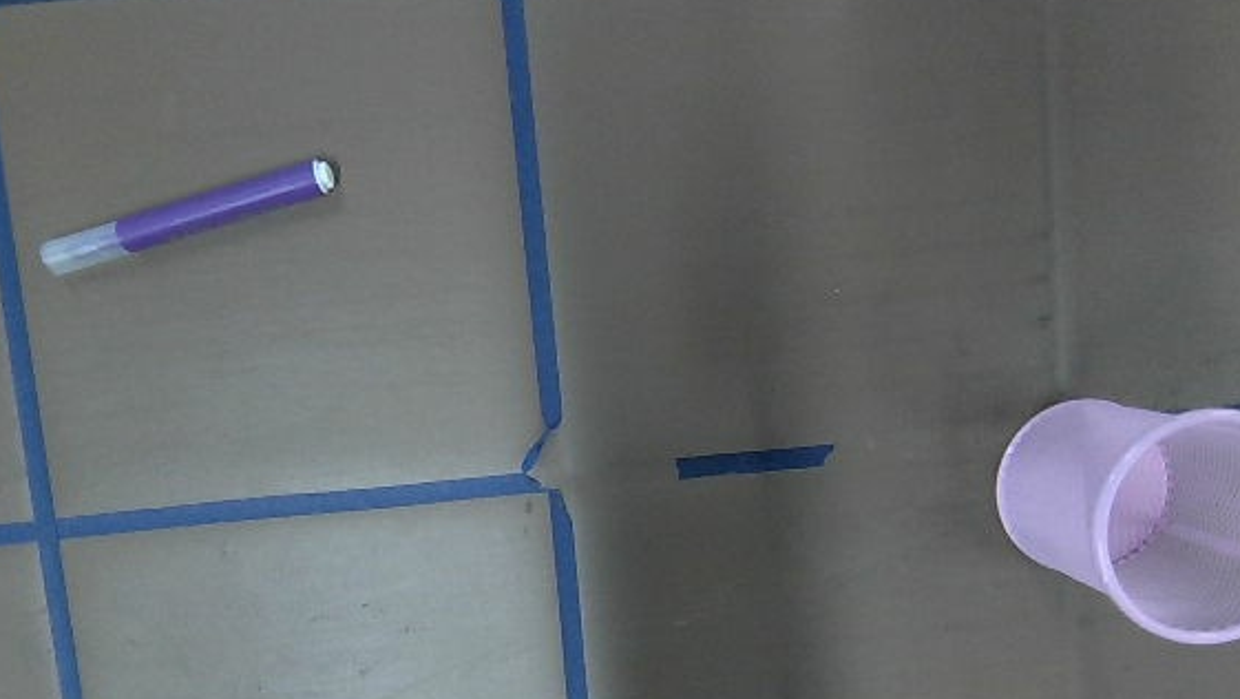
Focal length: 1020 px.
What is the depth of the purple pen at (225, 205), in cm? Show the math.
True size ≈ 14.0 cm
Opposite edges: (43, 260), (335, 172)
Size in pixels = √((335 - 43)² + (260 - 172)²) = 305 px
Depth = focal length × true size / size in pixels = 1020 × 14.0 / 305 = 46.8 cm
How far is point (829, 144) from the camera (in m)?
0.465
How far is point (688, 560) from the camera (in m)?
0.485
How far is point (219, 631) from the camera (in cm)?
48.5
